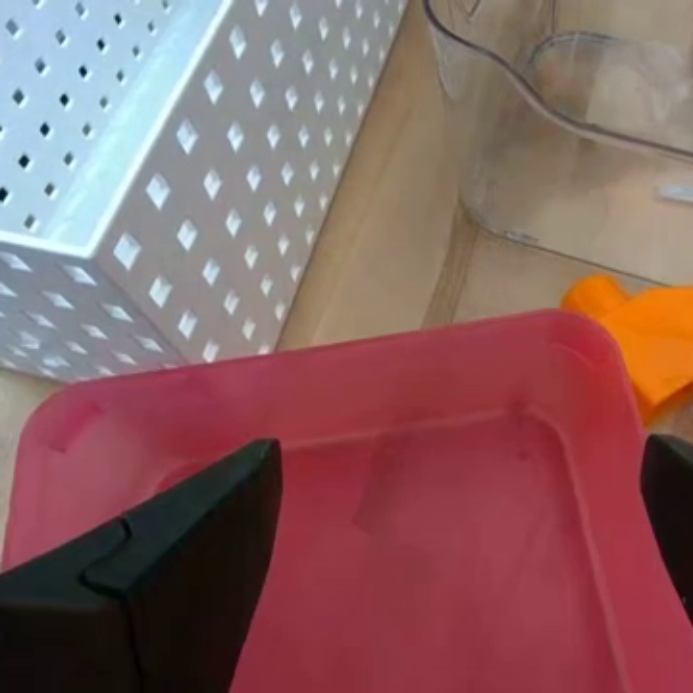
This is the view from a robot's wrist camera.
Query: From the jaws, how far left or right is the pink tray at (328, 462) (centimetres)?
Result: Centering the tool tip on the pink tray at (328, 462) calls for a sideways translation of 4.3 cm to the left.
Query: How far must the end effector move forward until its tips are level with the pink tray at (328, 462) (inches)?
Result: The pink tray at (328, 462) lies ahead of the gripper tips, along the gripper axis, by 4.8 in.
